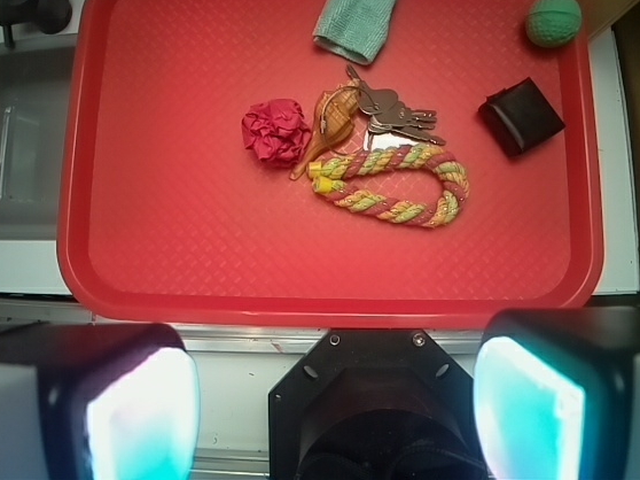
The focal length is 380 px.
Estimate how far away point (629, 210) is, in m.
0.291
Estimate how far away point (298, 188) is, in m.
0.293
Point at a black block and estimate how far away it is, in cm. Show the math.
Position in the image: (523, 115)
Opposite edges: (502, 90), (538, 145)
Size in the image = sqrt((538 - 502)^2 + (145 - 90)^2) = 66 px
True size: about 4.8 cm
Depth = focal length * true size / size in the image = 380 * 4.8 / 66 = 27.6 cm
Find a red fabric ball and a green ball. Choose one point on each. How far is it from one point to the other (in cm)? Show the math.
Red fabric ball: pixel (275, 130), depth: about 26.5 cm
Green ball: pixel (553, 18), depth: about 26.4 cm
Offset across the image: about 21.9 cm
Depth offset = 26.5 - 26.4 = 0.1 cm
Straight-line distance = sqrt(offset across the image^2 + depth offset^2) = sqrt(21.9^2 + 0.1^2) = 21.9 cm
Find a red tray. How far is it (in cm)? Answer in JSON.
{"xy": [123, 262], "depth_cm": 29.1}
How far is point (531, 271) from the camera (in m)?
0.283
